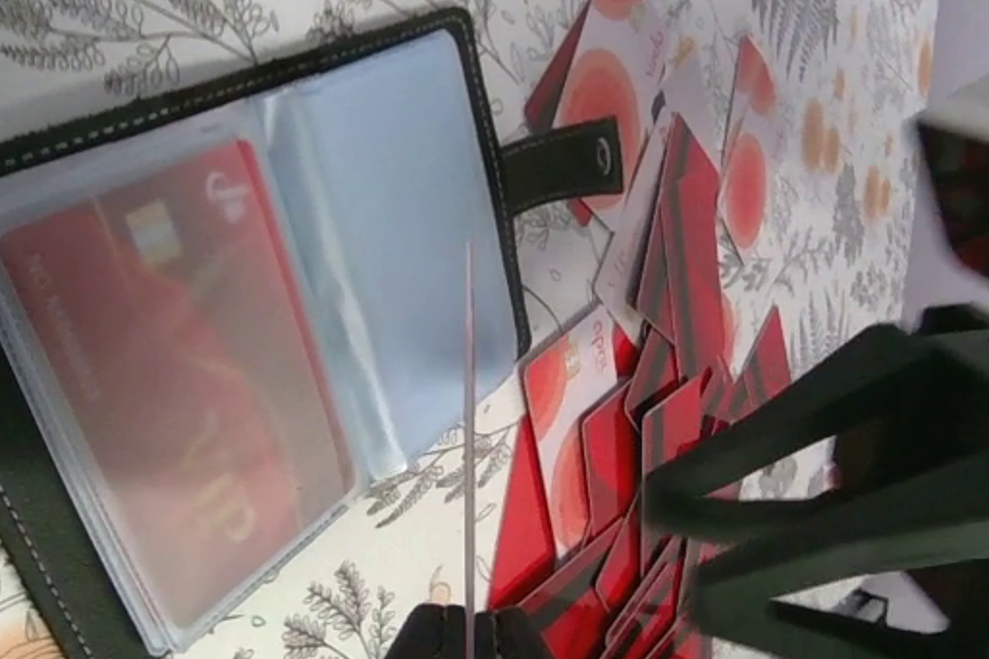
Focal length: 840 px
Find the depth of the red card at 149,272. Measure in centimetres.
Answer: Roughly 15.3 centimetres from the viewpoint.
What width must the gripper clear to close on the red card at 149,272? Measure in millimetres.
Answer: I'd say 51 millimetres.
